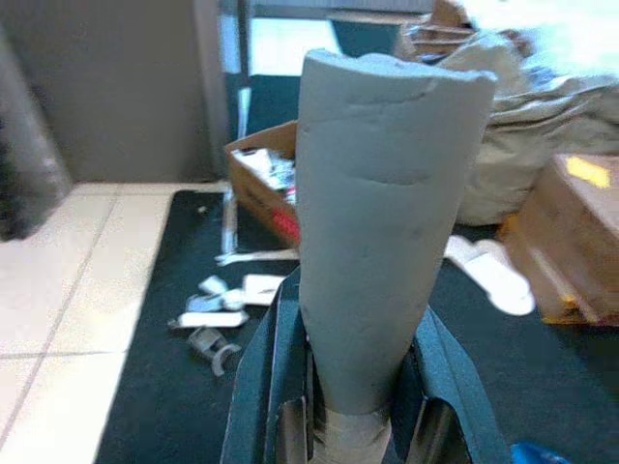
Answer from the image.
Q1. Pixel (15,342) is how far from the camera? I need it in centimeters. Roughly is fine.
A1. It's about 88 centimeters away.

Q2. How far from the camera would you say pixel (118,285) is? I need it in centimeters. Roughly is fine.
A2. 101 centimeters or so.

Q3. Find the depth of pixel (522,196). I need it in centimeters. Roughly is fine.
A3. 108 centimeters.

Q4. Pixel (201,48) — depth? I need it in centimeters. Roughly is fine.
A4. 103 centimeters from the camera.

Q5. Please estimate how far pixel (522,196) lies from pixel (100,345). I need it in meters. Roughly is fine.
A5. 1.15 meters

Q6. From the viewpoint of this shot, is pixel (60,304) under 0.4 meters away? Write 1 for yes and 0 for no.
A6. 0

